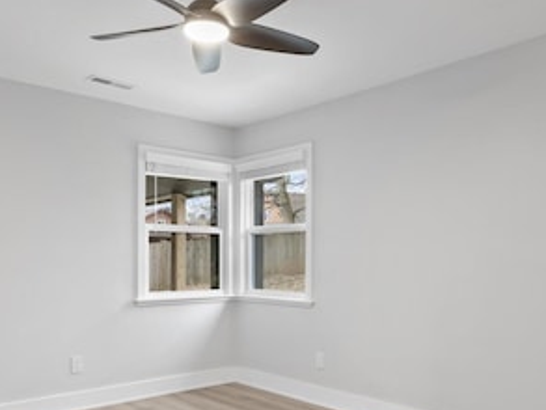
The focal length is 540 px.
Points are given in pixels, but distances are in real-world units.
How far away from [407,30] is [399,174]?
41.7 inches

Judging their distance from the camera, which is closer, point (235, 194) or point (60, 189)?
point (60, 189)

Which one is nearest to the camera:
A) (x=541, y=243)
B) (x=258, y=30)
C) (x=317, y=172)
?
(x=258, y=30)

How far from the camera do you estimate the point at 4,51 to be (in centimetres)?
349

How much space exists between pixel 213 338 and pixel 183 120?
2028 millimetres

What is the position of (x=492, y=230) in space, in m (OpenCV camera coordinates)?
(1.36, 0.17, 3.32)

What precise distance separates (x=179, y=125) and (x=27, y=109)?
132 cm

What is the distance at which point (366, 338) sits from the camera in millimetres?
3965

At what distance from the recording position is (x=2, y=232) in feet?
12.7

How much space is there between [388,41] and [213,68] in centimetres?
111

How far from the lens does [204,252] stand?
203 inches

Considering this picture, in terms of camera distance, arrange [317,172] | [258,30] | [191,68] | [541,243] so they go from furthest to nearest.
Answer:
[317,172]
[191,68]
[541,243]
[258,30]

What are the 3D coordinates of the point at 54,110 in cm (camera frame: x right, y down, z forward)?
(-165, -69, 422)

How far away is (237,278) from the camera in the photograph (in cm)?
516

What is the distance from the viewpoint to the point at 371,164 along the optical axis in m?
4.08

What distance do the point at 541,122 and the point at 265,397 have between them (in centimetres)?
294

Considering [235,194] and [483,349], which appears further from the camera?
[235,194]

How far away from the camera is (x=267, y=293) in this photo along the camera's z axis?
497cm

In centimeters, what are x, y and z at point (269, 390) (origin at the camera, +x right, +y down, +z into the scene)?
(-3, 167, 467)

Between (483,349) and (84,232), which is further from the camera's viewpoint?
(84,232)

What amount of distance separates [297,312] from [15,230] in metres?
2.29

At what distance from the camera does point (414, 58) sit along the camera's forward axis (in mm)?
3585

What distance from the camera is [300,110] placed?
472cm
